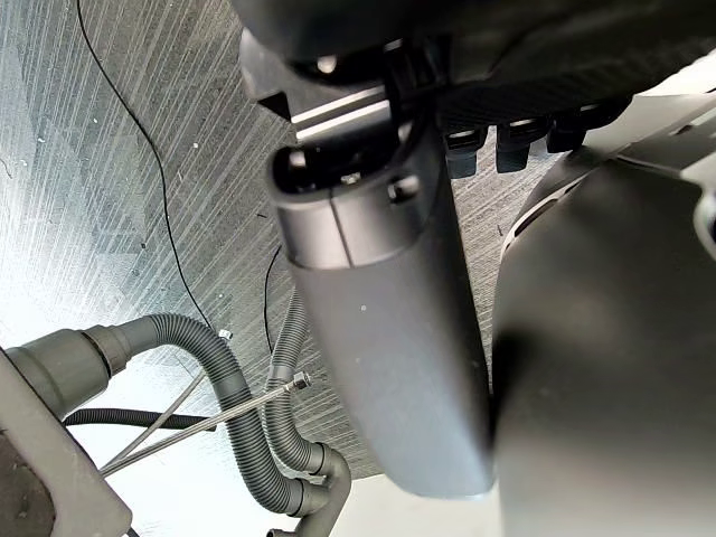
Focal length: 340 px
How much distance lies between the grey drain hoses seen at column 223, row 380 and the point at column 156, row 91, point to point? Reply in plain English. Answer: They're about 70.0 centimeters apart.
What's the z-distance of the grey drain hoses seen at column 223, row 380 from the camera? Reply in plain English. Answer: 47.5 centimeters.
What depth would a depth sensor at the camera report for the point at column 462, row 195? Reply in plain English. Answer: Roughly 65.0 centimeters.
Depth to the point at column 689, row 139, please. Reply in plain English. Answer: Its depth is about 7.7 centimeters.
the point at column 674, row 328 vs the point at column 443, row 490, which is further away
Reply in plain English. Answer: Probably the point at column 443, row 490.
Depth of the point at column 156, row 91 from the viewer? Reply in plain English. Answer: I'd estimate 76.7 centimeters.
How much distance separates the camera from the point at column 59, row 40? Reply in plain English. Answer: It's roughly 83.4 centimeters from the lens.
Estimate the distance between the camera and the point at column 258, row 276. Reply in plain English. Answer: Its depth is about 87.8 centimeters.
